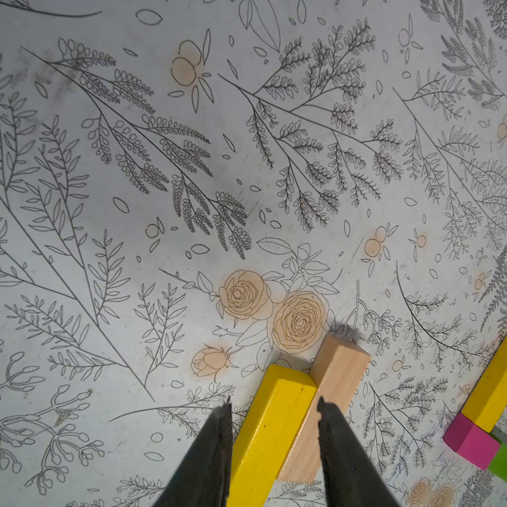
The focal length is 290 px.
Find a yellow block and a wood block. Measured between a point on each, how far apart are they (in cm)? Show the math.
Yellow block: at (287, 389), depth ≈ 16.6 cm
Wood block: at (340, 363), depth ≈ 17.7 cm
Offset across the image ≈ 3.5 cm
Depth offset = 17.7 − 16.6 = 1.1 cm
Distance = √(offset across the image² + depth offset²) = √(3.5² + 1.1²) = 3.7 cm
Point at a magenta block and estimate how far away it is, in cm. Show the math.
Pixel: (467, 439)
Edges: (461, 455), (481, 429)
Size in the image = √((481 − 461)² + (455 − 429)²) = 33 px
Real size ≈ 2.9 cm
Distance from the camera = focal length × real size ÷ size in the image = 290 × 2.9 ÷ 33 = 25.5 cm
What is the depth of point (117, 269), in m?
0.132
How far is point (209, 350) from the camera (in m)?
0.158
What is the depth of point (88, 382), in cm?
13.8
